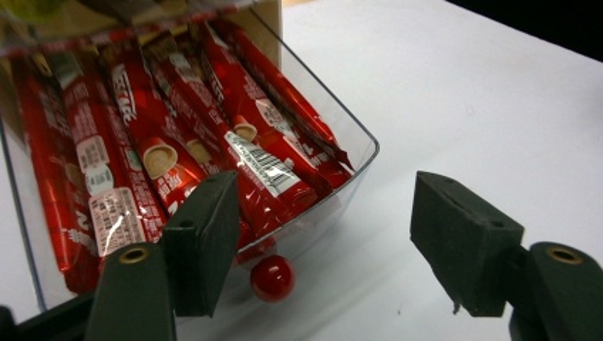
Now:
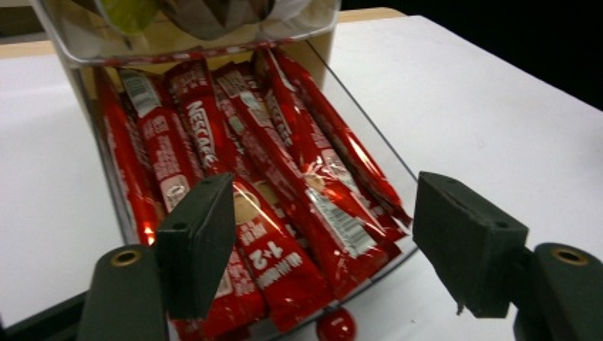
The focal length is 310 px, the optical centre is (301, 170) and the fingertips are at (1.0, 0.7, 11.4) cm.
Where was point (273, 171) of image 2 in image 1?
[199, 124]
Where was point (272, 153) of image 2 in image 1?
[197, 107]
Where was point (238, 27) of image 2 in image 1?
out of view
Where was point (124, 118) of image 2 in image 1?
[38, 88]
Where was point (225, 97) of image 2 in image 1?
[155, 61]
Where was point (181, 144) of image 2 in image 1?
[102, 108]
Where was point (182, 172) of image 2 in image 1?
[99, 133]
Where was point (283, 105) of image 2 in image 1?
[213, 62]
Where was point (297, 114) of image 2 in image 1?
[228, 68]
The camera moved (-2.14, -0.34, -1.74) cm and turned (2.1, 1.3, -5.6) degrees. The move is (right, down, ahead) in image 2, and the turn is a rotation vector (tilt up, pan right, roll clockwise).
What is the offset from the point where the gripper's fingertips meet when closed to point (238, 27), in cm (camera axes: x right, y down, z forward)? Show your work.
In image 1: out of view, so can't triangulate
Estimated depth ≈ 13.2 cm
Right of the camera = (x − centre x) × depth ÷ focal length = (238 − 301) × 13.2 ÷ 310 = -2.7 cm
Down from the camera = (y − centre y) × depth ÷ focal length = (27 − 170) × 13.2 ÷ 310 = -6.1 cm
From the fingertips = (right, down, depth) − fingertips = (-2.7, -6.1, 13.2) − (1.0, 0.7, 11.4) = (-3.7, -6.8, 1.8) cm
Between the fingers? no
